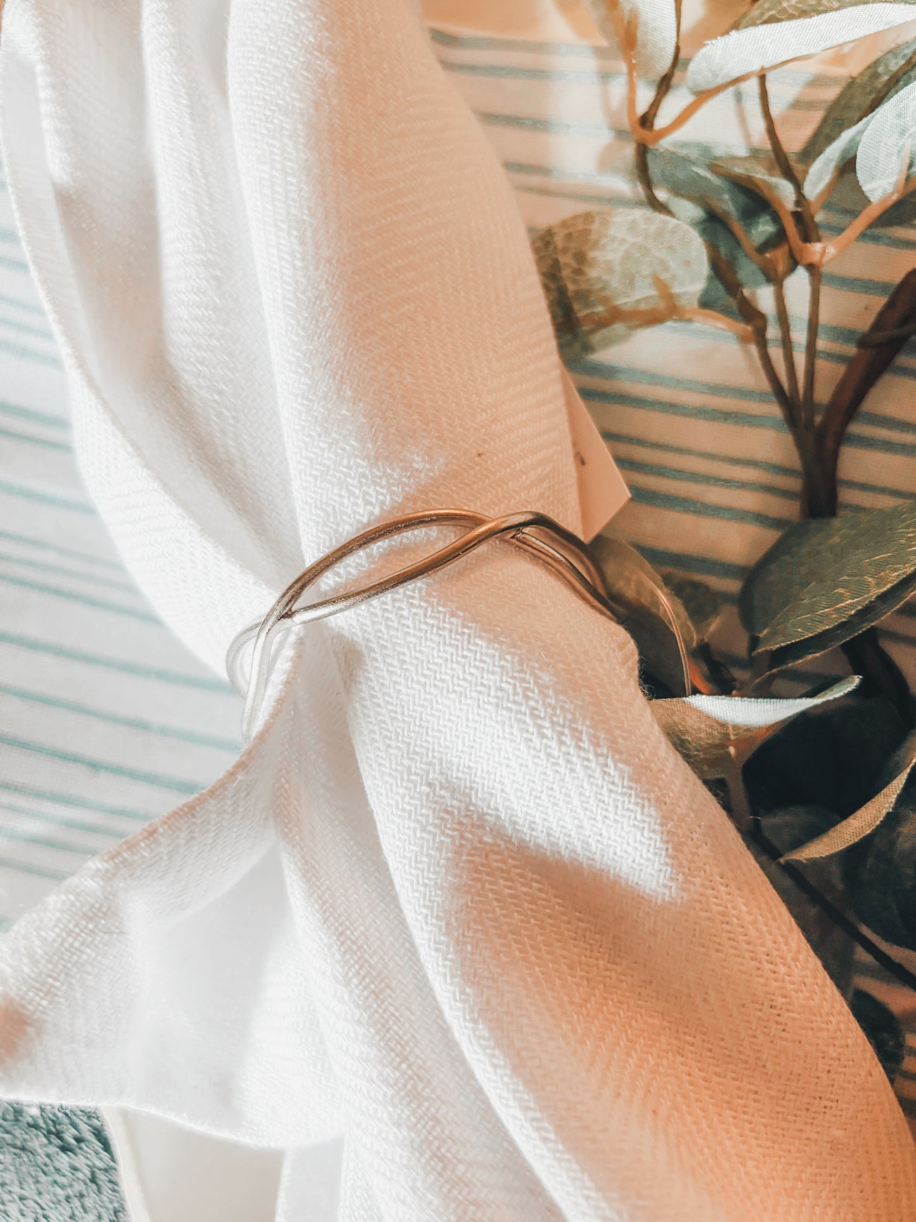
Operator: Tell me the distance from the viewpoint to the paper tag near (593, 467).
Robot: About 15.5 centimetres.
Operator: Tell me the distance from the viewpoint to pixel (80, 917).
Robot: About 12.2 centimetres.
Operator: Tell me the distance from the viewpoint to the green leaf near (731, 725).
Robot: About 12.6 centimetres.
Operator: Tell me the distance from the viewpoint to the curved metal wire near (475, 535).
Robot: About 12.3 centimetres.
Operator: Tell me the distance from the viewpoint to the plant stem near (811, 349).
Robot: About 14.8 centimetres.
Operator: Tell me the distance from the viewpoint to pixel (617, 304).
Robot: About 15.3 centimetres.
